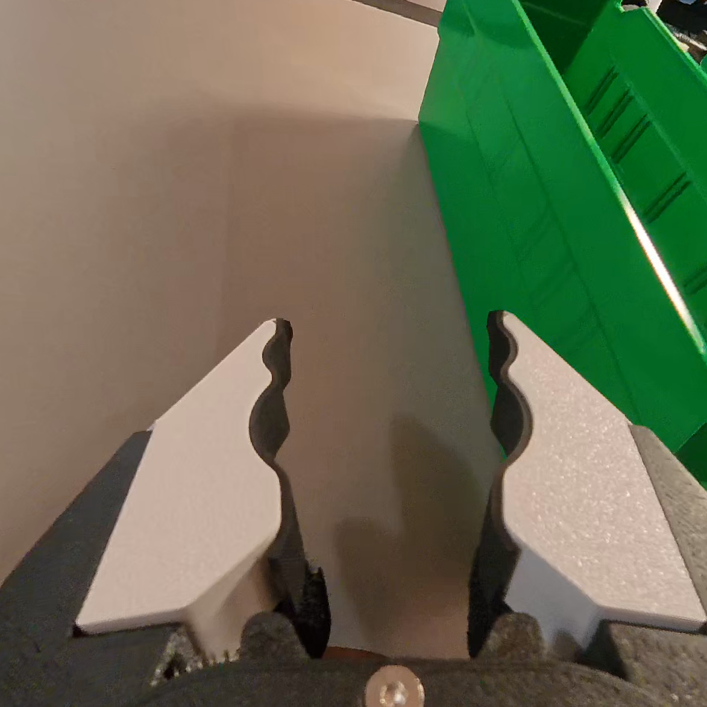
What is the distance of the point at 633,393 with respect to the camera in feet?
0.398

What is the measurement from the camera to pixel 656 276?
11.6cm

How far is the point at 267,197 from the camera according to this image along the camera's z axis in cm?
24.6

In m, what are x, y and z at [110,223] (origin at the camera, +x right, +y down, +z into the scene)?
(-0.099, -0.053, 0.213)

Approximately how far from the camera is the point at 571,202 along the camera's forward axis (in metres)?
0.152

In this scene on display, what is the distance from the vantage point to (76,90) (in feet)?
0.833

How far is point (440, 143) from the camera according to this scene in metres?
0.273

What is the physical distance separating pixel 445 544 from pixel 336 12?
39.3 centimetres

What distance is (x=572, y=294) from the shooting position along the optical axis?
0.149 metres

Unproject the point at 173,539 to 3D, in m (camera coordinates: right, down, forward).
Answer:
(-0.026, 0.027, 0.073)

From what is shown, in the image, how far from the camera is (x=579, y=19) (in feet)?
0.930

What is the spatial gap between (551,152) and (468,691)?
16.7cm

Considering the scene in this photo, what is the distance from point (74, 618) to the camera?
0.209ft

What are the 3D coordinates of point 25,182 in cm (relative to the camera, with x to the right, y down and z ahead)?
(-13.2, -7.0, 21.4)
